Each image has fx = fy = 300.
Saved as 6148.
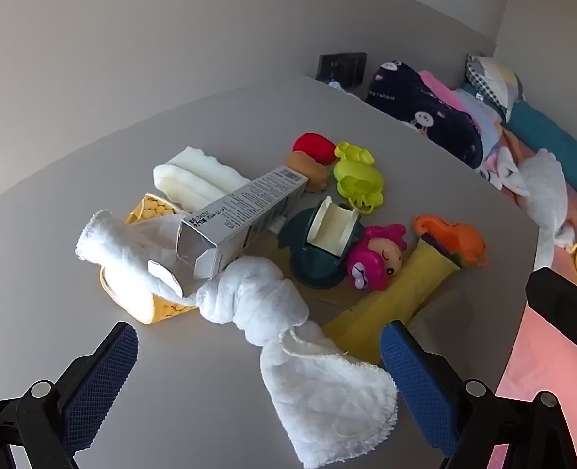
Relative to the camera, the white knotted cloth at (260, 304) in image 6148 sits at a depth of 16.1 centimeters.
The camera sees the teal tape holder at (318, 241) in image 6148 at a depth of 21.5 centimeters.
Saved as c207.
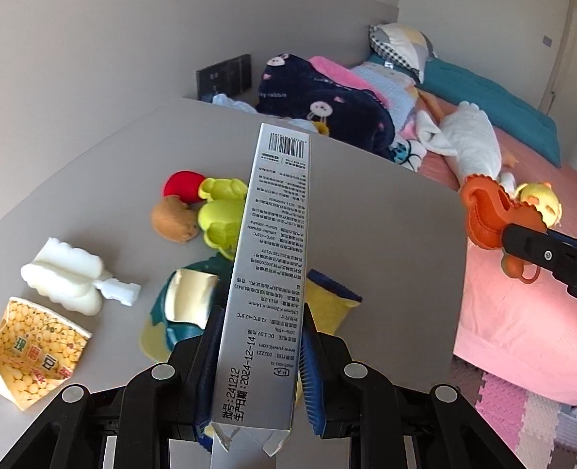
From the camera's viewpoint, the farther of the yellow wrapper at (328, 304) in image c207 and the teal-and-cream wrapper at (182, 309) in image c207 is the yellow wrapper.
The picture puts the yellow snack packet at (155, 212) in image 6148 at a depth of 21.3 centimeters.
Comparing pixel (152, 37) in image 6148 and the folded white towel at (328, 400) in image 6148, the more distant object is pixel (152, 37) in image 6148.
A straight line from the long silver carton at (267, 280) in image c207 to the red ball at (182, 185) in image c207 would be 20.5 centimeters long.
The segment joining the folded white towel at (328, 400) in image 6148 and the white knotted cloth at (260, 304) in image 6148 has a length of 6.7 centimeters.
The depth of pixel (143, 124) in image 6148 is 34.3 centimeters.
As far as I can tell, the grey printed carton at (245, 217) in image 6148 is 18.4 centimeters from the camera.
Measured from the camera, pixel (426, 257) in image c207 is 27.7 centimeters away.
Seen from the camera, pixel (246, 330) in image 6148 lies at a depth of 16.4 centimeters.
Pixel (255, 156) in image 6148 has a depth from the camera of 31.9 centimeters.
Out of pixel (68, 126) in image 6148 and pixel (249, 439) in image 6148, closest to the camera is pixel (249, 439) in image 6148.
